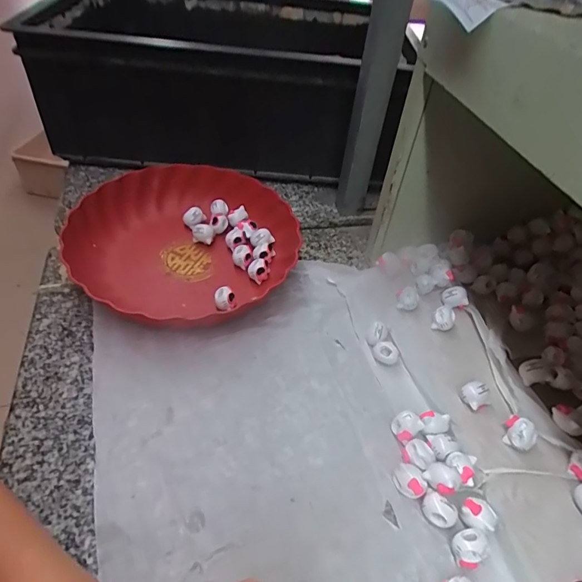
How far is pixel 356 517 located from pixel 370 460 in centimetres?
4.8

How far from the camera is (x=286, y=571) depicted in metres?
0.293

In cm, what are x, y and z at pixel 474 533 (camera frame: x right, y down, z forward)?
(13.2, 17.5, 31.2)

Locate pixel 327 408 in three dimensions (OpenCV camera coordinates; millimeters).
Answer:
(33, 106, 389)

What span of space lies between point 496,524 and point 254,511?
0.587ft

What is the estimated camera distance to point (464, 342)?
1.431 feet

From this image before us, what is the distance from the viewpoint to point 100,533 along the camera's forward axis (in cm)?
29.9

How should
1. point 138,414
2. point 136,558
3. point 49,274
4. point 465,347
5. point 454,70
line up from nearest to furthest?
point 136,558 < point 454,70 < point 138,414 < point 465,347 < point 49,274

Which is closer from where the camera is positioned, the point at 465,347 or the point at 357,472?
the point at 357,472

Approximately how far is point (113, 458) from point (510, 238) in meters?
0.490

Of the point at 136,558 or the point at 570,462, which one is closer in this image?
the point at 136,558

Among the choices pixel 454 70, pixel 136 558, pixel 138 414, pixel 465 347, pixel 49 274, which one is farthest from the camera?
pixel 49 274

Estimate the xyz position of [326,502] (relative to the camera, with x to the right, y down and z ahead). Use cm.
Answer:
(2.7, 16.1, 33.1)

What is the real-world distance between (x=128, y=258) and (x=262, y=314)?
0.172 metres

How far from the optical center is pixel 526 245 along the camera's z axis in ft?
1.717

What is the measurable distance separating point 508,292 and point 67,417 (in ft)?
1.501

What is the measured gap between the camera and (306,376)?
40.8 cm

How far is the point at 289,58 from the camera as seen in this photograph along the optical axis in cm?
51.5

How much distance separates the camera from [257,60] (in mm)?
509

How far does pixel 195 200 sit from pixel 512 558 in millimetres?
491

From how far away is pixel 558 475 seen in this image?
344 mm

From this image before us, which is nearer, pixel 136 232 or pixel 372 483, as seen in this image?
pixel 372 483

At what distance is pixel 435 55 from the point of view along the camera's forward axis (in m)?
0.356
